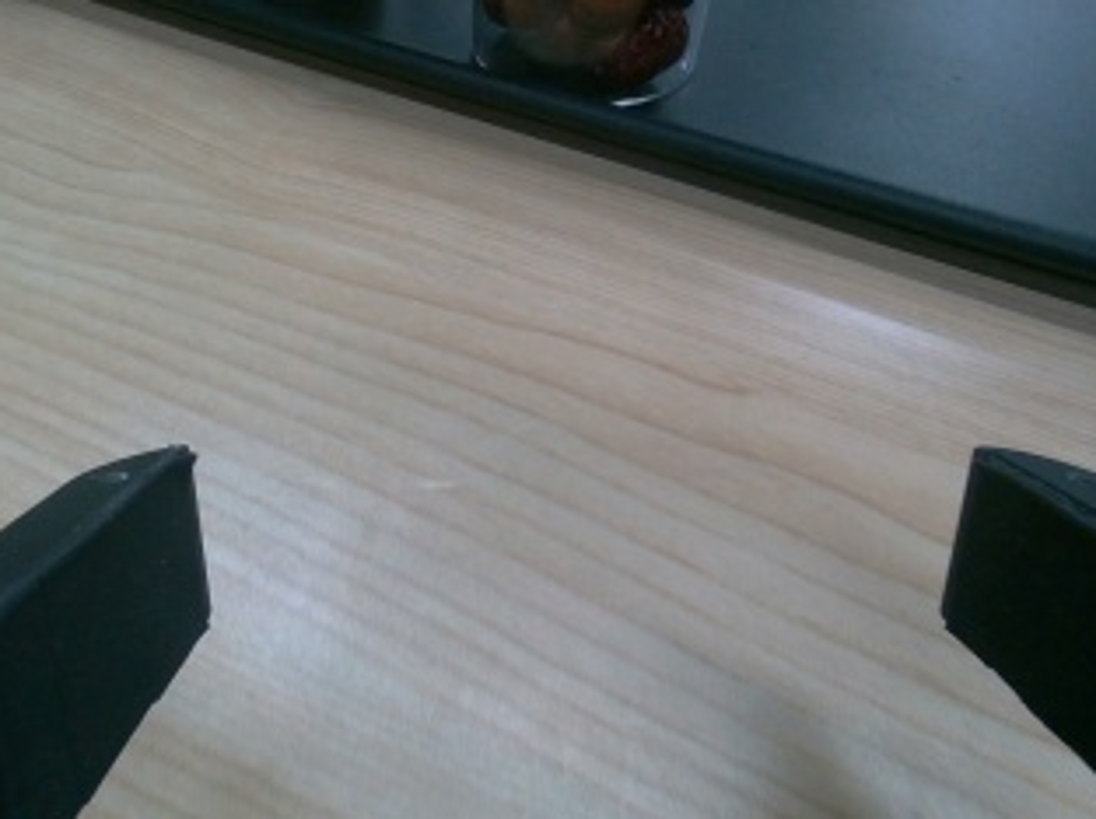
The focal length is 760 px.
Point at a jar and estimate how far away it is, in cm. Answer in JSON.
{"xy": [607, 47], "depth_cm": 19.6}
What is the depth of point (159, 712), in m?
0.108
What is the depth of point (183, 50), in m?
0.228
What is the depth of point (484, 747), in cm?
10.8
